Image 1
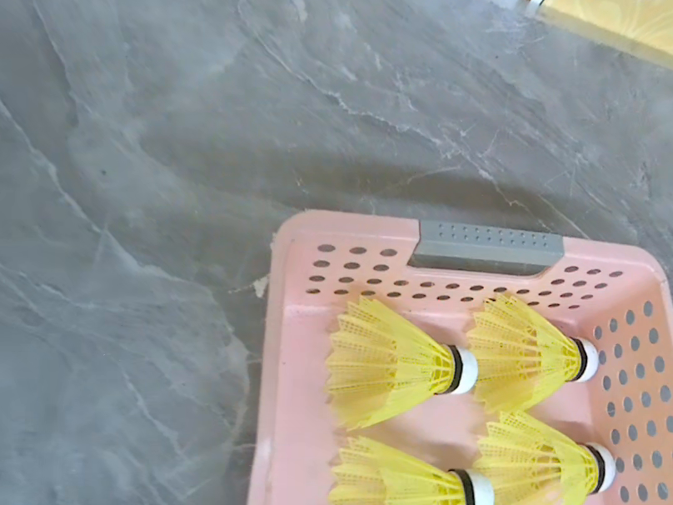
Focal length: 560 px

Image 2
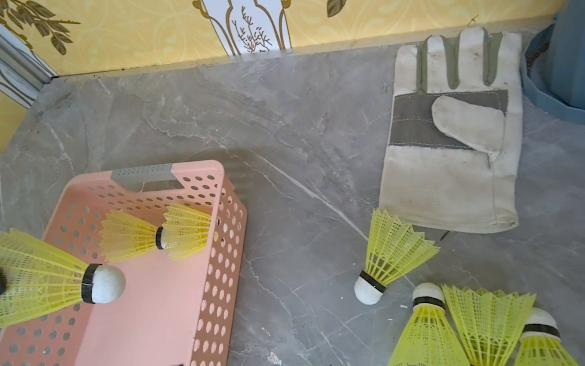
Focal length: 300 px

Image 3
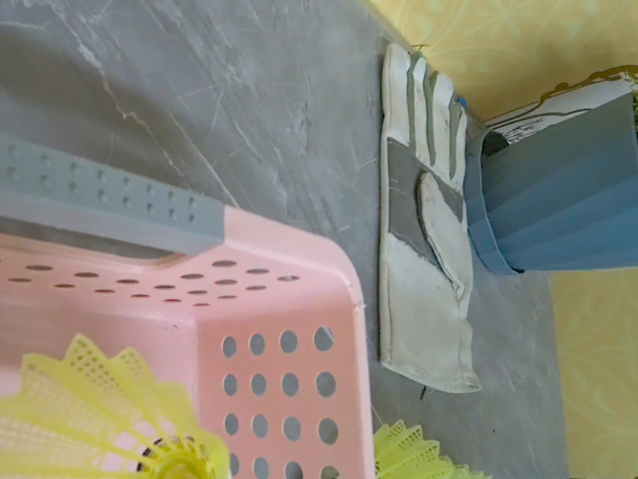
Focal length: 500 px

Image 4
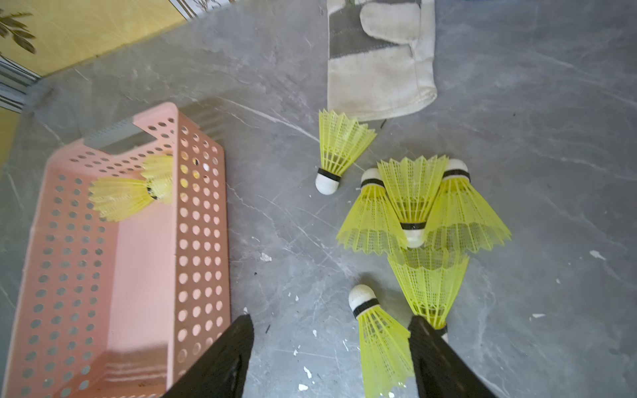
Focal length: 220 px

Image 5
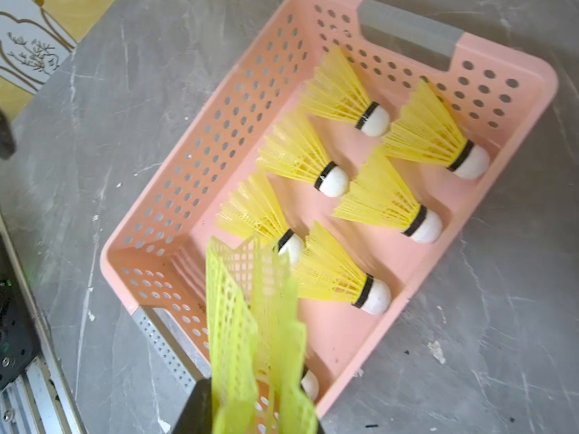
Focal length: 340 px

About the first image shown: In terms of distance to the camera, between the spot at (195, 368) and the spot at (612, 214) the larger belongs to the spot at (612, 214).
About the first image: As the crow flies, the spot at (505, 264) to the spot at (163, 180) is 7.7 inches.
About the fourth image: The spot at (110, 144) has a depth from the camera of 11.4 inches.
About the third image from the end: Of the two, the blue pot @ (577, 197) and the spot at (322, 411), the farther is the blue pot @ (577, 197).
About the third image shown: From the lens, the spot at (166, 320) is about 8.0 inches away.
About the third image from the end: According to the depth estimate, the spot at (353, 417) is 6.6 inches from the camera.
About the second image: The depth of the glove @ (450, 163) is 13.0 inches.
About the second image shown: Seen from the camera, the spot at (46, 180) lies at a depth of 19.8 inches.
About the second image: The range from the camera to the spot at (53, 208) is 18.2 inches.
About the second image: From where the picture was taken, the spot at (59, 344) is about 12.3 inches away.
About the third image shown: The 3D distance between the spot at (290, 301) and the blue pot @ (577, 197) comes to 13.5 inches.
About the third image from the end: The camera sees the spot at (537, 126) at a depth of 24.7 inches.
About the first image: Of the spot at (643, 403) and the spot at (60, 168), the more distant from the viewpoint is the spot at (60, 168).
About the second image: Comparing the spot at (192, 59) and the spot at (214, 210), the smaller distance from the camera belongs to the spot at (214, 210).
